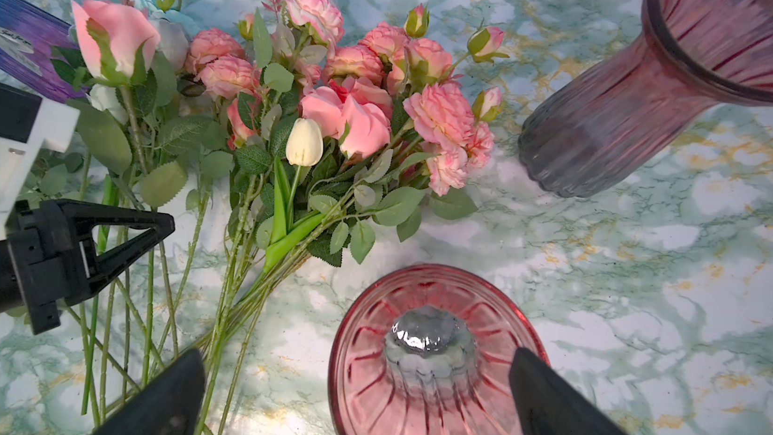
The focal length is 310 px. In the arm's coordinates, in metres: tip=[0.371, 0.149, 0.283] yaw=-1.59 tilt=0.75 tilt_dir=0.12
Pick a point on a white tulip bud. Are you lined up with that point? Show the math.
White tulip bud: pixel (304, 141)
Going straight down, the gripper lands at: (366, 334)
Offset right in the picture ≈ -0.066 m
Offset up in the picture ≈ 0.144 m
Picture right, in the arm's axes = (cos(yaw), sin(yaw)) = (cos(-1.59), sin(-1.59)) = (-0.019, -1.000)
Picture up, in the arm's axes = (-sin(yaw), cos(yaw)) = (1.000, -0.019)
Move = offset right × picture right + offset up × picture up = -0.066 × (-0.019, -1.000) + 0.144 × (1.000, -0.019) = (0.145, 0.063) m
New position = tip + move = (0.371, 0.149) + (0.145, 0.063) = (0.516, 0.212) m
Length of the move = √(0.145² + 0.063²) = 0.158 m
Lined up (within 0.02 m)? 0.158 ≥ 0.02, so no
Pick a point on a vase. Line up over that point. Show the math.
Vase: pixel (600, 147)
Going straight down, the gripper lands at: (366, 334)
Offset right in the picture ≈ 0.186 m
Offset up in the picture ≈ 0.124 m
Picture right, in the arm's axes = (cos(yaw), sin(yaw)) = (cos(-1.59), sin(-1.59)) = (-0.019, -1.000)
Picture up, in the arm's axes = (-sin(yaw), cos(yaw)) = (1.000, -0.019)
Move = offset right × picture right + offset up × picture up = 0.186 × (-0.019, -1.000) + 0.124 × (1.000, -0.019) = (0.120, -0.188) m
New position = tip + move = (0.371, 0.149) + (0.120, -0.188) = (0.491, -0.039) m
Length of the move = √(0.120² + (-0.188)²) = 0.223 m
Lined up to begin with (within 0.02 m)? 0.223 ≥ 0.02, so no
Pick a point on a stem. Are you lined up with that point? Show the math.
Stem: pixel (126, 91)
Going straight down, the gripper lands at: (366, 334)
Offset right in the picture ≈ -0.216 m
Offset up in the picture ≈ 0.175 m
Picture right, in the arm's axes = (cos(yaw), sin(yaw)) = (cos(-1.59), sin(-1.59)) = (-0.019, -1.000)
Picture up, in the arm's axes = (-sin(yaw), cos(yaw)) = (1.000, -0.019)
Move = offset right × picture right + offset up × picture up = -0.216 × (-0.019, -1.000) + 0.175 × (1.000, -0.019) = (0.179, 0.213) m
New position = tip + move = (0.371, 0.149) + (0.179, 0.213) = (0.550, 0.362) m
Length of the move = √(0.179² + 0.213²) = 0.278 m
Lined up (within 0.02 m)? 0.278 ≥ 0.02, so no
